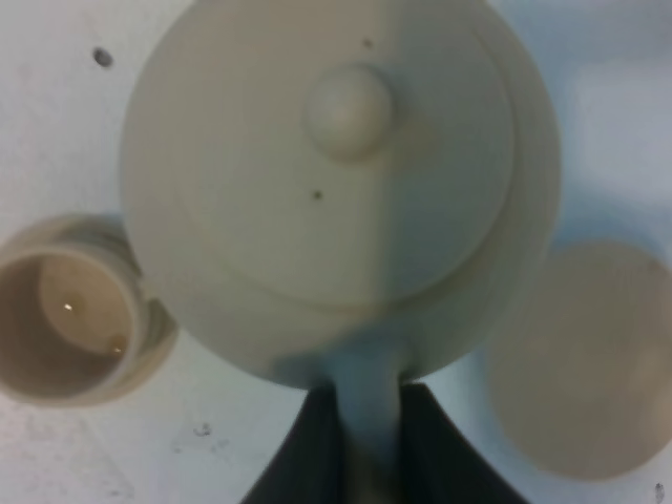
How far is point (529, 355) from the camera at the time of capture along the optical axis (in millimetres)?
289

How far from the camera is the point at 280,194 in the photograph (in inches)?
6.26

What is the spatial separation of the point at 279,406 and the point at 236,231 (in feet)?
0.454

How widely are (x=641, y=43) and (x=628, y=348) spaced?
0.142 m

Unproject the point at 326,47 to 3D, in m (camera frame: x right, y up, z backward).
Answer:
(-0.003, 0.054, -0.168)

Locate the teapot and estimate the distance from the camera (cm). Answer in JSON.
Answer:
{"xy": [336, 189], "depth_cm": 16.3}

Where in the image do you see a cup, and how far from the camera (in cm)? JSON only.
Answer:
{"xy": [68, 316], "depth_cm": 25.0}

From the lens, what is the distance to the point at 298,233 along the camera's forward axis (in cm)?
15.7

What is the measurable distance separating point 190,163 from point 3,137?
13.1 cm

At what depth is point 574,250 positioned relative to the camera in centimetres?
29.5

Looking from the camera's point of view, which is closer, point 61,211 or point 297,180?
point 297,180

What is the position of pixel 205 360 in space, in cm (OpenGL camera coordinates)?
(-5.5, -4.5, -26.7)

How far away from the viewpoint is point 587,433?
298 millimetres

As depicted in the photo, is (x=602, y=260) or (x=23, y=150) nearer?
(x=23, y=150)

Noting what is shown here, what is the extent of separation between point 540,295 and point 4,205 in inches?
8.91

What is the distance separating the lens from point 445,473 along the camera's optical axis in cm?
8.5

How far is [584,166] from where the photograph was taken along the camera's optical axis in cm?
29.8

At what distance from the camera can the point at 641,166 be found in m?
0.304

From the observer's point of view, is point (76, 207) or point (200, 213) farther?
point (76, 207)
